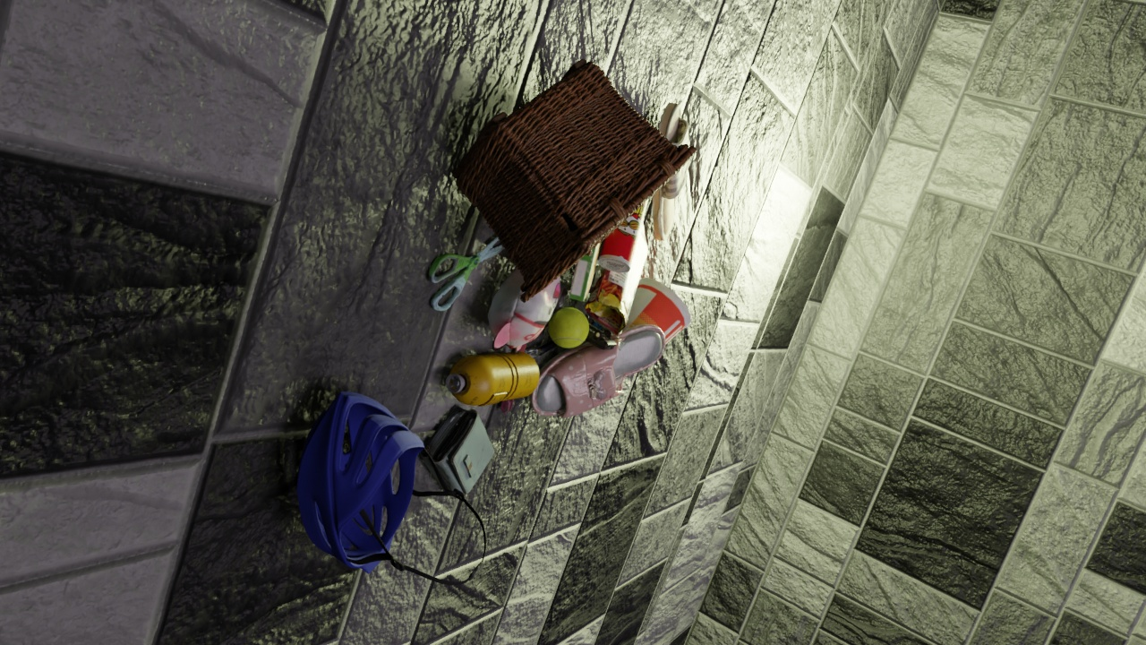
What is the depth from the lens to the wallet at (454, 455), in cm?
120.0
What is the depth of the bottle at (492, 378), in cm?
116.2
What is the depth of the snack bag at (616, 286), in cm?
135.4
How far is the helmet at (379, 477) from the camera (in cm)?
93.4
